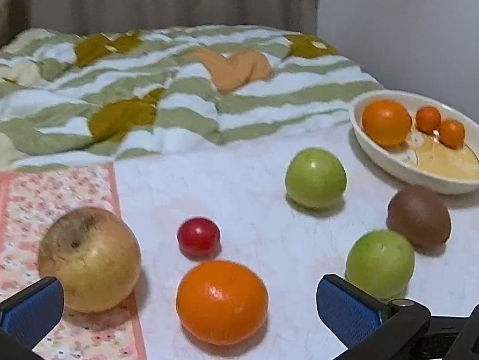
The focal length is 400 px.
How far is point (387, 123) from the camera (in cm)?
40.5
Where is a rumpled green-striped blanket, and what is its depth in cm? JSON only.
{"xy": [63, 94], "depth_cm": 95.9}
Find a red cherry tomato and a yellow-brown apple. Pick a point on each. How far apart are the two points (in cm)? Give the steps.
Red cherry tomato: pixel (198, 237), depth: about 30.5 cm
Yellow-brown apple: pixel (89, 258), depth: about 24.0 cm
Offset across the image: about 6.8 cm
Depth offset = 30.5 - 24.0 = 6.5 cm
Straight-line distance = sqrt(offset across the image^2 + depth offset^2) = sqrt(6.8^2 + 6.5^2) = 9.4 cm
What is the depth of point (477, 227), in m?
0.331
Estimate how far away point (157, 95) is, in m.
0.917
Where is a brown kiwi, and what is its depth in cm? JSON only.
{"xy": [418, 216], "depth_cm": 30.3}
